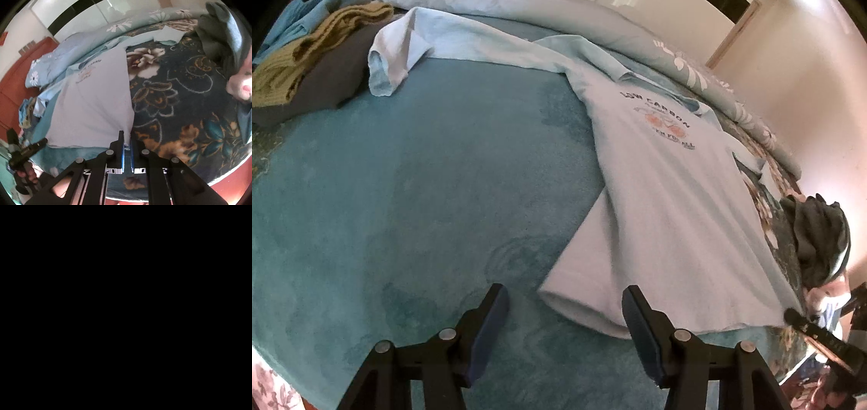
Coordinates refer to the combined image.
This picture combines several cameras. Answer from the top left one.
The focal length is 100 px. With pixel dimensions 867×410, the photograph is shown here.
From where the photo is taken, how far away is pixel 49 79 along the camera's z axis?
66.4 centimetres

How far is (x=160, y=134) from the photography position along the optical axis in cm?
12.6

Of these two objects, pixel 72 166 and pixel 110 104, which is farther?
pixel 110 104

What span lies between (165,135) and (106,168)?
0.292ft

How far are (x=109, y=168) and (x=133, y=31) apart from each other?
617 millimetres

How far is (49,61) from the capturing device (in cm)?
70.5

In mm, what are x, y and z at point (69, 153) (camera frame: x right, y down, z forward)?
(-133, 104, 182)

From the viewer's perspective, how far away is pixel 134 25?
16.55 inches

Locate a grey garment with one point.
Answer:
(223,28)

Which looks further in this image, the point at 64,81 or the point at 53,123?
the point at 64,81

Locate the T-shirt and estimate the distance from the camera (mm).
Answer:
(94, 101), 221 mm

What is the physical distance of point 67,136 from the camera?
7.99 inches

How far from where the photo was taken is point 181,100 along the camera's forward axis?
0.132 meters

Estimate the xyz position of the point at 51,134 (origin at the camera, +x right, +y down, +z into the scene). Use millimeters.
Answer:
(-237, 81, 237)

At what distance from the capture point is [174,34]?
8.48 inches

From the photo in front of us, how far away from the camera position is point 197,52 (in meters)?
0.158

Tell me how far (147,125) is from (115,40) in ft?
1.375

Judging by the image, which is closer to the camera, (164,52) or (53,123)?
(164,52)

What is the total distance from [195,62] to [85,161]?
24.5 centimetres
